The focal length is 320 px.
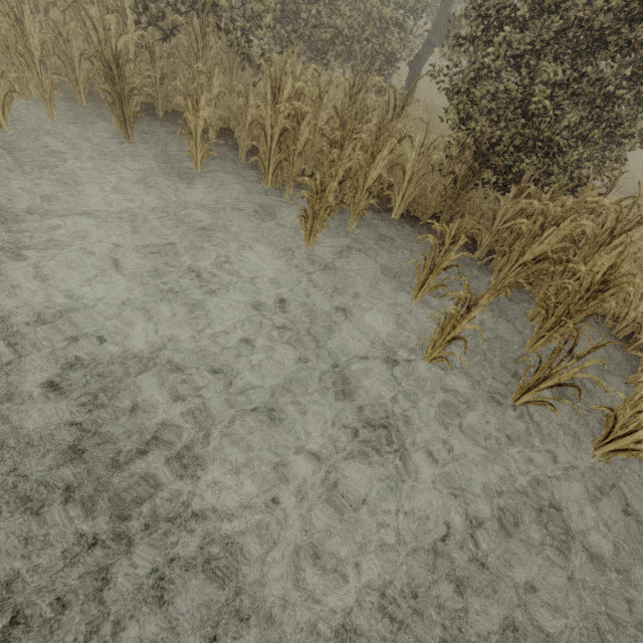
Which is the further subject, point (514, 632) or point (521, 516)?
point (521, 516)

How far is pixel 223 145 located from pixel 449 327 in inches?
232

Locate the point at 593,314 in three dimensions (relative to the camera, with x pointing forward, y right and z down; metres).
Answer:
(3.73, 3.15, -0.08)

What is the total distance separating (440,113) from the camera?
6.05 meters

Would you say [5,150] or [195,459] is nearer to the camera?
[195,459]

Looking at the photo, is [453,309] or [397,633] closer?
[397,633]

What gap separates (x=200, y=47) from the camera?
6.15 metres

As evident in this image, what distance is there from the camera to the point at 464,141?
546 centimetres

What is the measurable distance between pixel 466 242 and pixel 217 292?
15.4 ft

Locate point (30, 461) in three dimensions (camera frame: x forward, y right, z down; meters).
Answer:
(2.26, -2.05, 0.99)

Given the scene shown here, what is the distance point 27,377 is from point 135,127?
5560mm

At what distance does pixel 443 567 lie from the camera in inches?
94.6

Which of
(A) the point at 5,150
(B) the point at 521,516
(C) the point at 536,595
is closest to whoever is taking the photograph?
(C) the point at 536,595

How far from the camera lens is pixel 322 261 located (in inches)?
182

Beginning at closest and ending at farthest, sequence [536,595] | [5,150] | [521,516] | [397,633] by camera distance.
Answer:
[397,633]
[536,595]
[521,516]
[5,150]

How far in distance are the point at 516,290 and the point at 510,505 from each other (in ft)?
11.8

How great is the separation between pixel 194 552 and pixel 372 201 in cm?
457

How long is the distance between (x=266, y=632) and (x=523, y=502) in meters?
2.35

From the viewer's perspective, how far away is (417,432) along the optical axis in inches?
123

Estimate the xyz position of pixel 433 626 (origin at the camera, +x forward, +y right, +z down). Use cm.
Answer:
(215, 75, 204)

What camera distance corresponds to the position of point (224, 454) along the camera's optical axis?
2588 millimetres

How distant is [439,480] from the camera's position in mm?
2846

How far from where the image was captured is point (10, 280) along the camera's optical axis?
3225 mm
